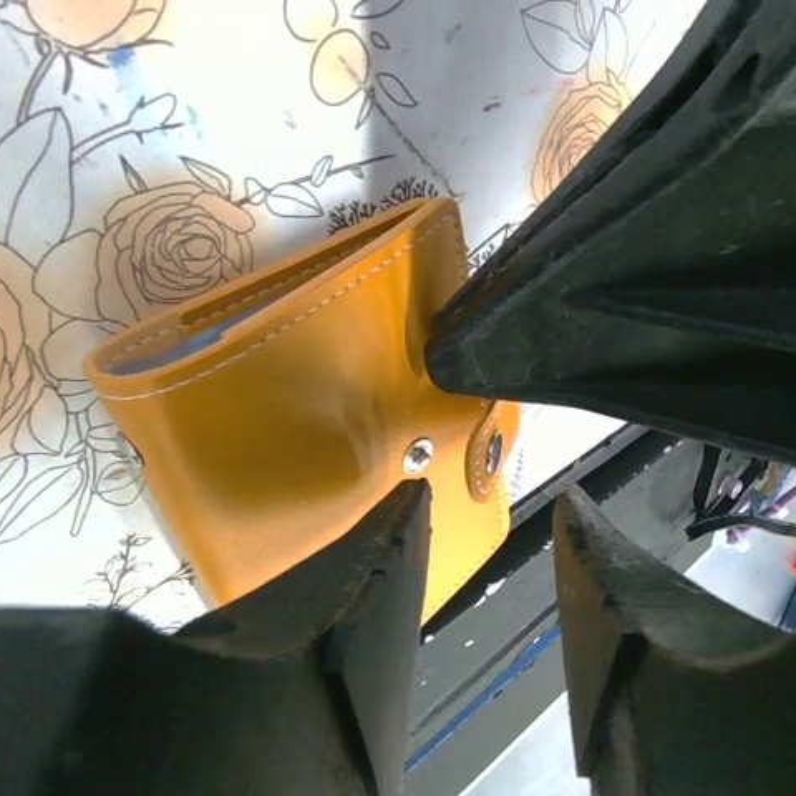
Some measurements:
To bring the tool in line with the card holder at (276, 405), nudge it left.
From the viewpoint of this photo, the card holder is 0.12 meters away.
